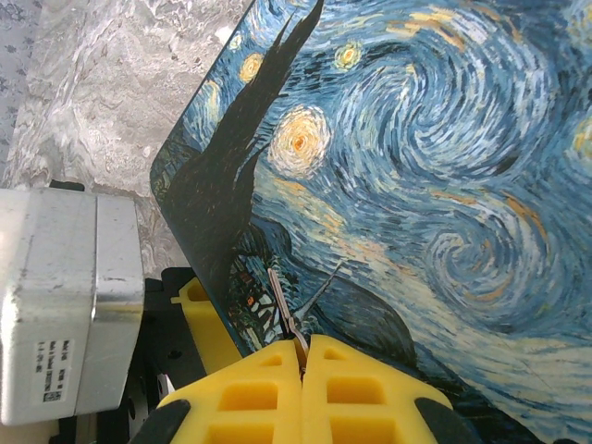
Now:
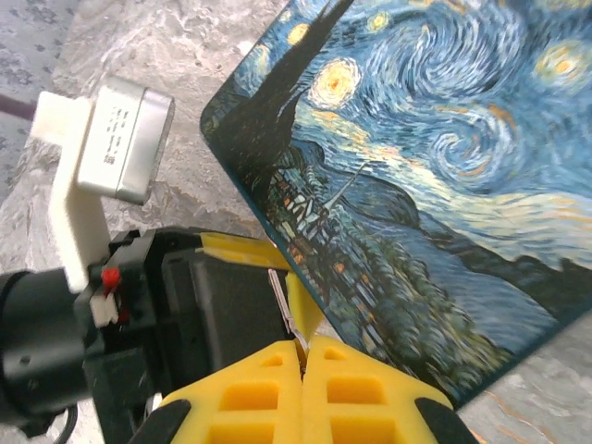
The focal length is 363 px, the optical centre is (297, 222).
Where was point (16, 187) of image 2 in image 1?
hidden
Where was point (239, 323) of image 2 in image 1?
hidden
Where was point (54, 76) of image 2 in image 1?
[28, 79]
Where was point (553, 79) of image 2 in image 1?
out of view
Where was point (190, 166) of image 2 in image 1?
hidden
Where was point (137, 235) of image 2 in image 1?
hidden
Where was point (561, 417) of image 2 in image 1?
out of view
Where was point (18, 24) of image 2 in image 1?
out of view
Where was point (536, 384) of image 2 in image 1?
out of view
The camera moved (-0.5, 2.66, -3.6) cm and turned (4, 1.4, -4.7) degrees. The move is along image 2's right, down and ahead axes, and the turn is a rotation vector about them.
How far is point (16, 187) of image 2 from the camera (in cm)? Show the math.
Match in image 1: hidden, so can't triangulate
Depth by eye: about 51.9 cm
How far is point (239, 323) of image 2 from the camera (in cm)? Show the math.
Match in image 1: hidden, so can't triangulate
Depth by eye: about 13.7 cm
